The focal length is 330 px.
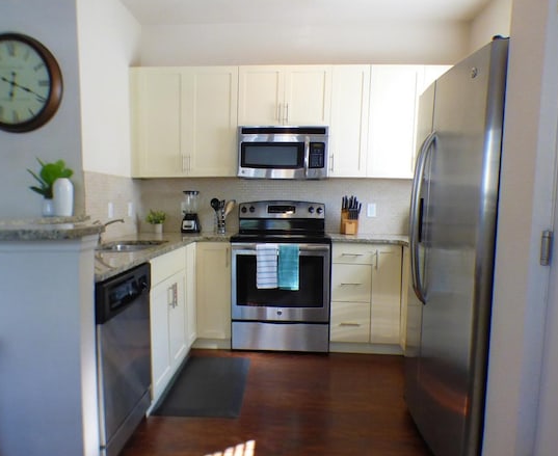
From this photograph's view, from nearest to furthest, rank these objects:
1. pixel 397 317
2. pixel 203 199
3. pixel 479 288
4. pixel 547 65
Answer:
pixel 547 65 < pixel 479 288 < pixel 397 317 < pixel 203 199

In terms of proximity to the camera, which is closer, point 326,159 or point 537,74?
point 537,74

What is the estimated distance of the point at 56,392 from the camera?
3.90 feet

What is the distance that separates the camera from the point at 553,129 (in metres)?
1.05

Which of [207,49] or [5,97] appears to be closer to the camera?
[5,97]

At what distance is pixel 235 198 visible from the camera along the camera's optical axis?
317 cm

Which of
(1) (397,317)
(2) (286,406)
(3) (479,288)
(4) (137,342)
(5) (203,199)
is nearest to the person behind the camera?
(3) (479,288)

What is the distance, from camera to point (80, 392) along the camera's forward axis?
119cm

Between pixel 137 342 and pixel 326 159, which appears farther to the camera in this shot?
pixel 326 159

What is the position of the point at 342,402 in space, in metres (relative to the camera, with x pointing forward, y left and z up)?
(2.04, -0.39, -1.08)

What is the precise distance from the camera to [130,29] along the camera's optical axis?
2.83 meters

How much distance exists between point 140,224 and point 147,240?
2.41 ft

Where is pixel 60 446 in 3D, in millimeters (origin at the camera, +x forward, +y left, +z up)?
(1206, 808, -807)

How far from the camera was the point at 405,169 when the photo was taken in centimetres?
285

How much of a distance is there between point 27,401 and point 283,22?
3.23 meters

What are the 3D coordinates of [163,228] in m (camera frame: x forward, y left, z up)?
(3.18, 1.12, 0.00)

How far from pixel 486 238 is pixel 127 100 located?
281cm

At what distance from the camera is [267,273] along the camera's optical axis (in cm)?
259

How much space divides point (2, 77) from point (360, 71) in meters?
2.54

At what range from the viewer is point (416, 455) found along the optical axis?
163 cm

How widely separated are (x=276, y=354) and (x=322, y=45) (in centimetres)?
276

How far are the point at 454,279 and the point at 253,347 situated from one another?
180 centimetres

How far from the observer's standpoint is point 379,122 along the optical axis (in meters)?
2.83
